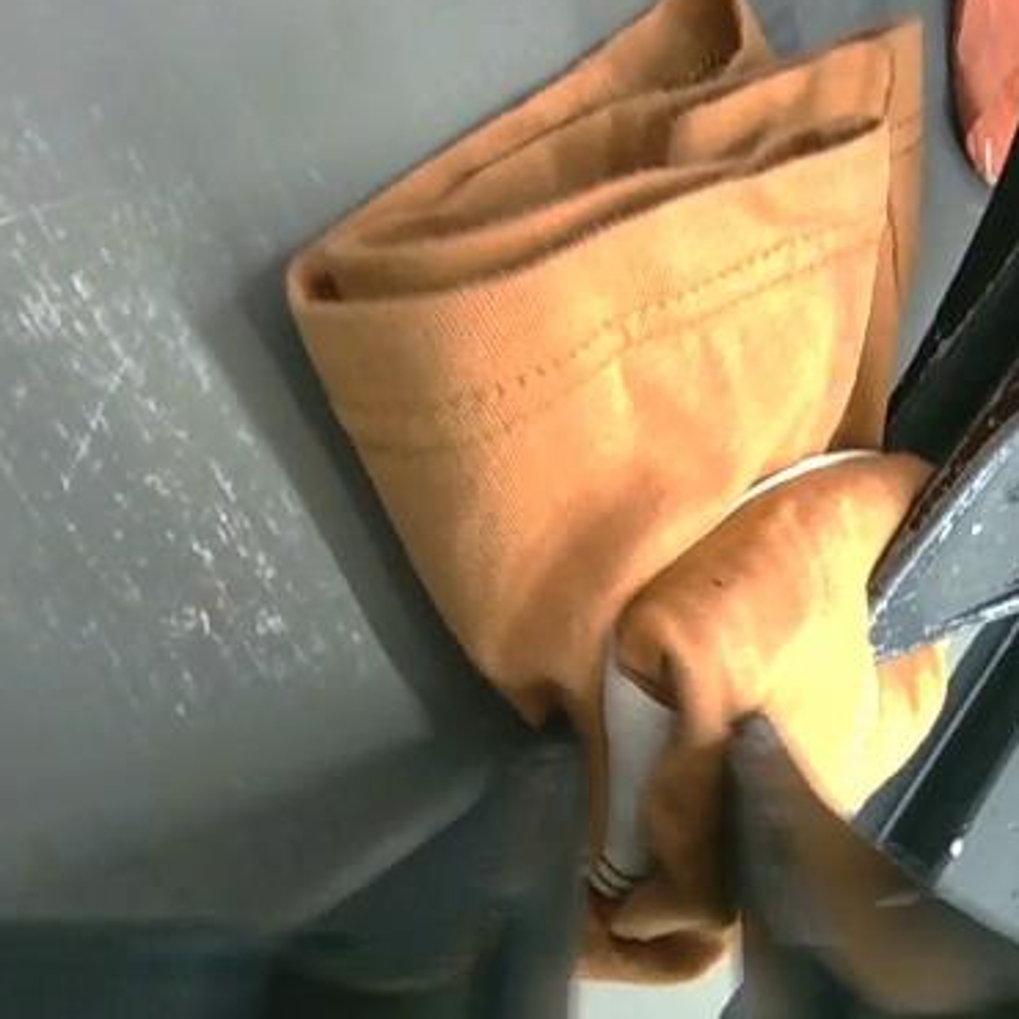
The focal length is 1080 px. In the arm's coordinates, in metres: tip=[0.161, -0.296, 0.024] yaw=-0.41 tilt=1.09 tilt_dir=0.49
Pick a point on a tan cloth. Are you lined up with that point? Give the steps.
Tan cloth: at (618, 309)
Going straight down, the gripper lands at: (576, 726)
Error right in the image ≈ -0.020 m, after correcting for the viewing angle (in raw pixels, the point is right of the landing spot)
Error up in the image ≈ 0.054 m
Image right, in the arm's axes = (cos(yaw), sin(yaw)) = (cos(-0.41), sin(-0.41)) = (0.917, -0.399)
Image up, in the arm's axes = (-sin(yaw), cos(yaw)) = (0.399, 0.917)
Move = error right × image right + error up × image up = -0.020 × (0.917, -0.399) + 0.054 × (0.399, 0.917) = (0.003, 0.057) m
Target = tip + move = (0.161, -0.296) + (0.003, 0.057) = (0.164, -0.239) m
Distance to move = √(0.003² + 0.057²) = 0.057 m
Lined up (within 0.02 m)? 0.057 ≥ 0.02, so no
